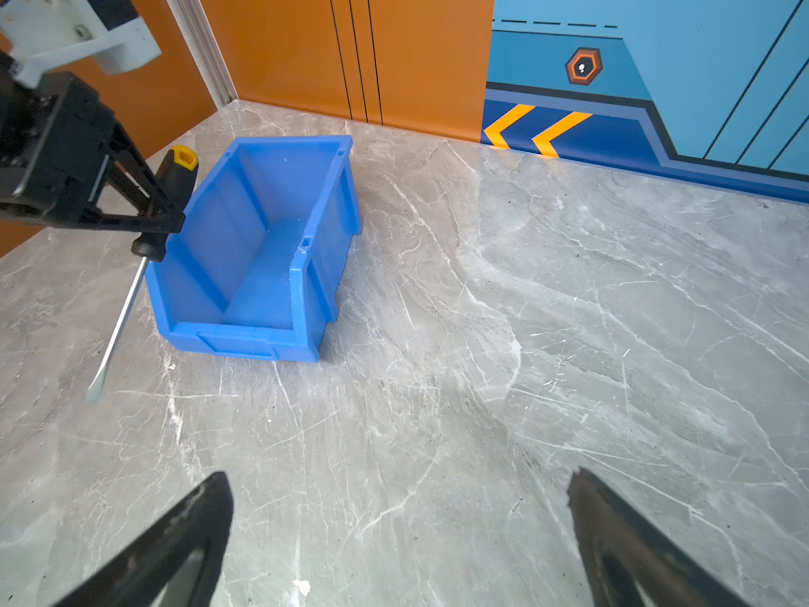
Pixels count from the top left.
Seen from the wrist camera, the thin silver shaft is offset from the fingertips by 11.8 inches to the left.
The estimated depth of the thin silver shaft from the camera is 13.3 inches.
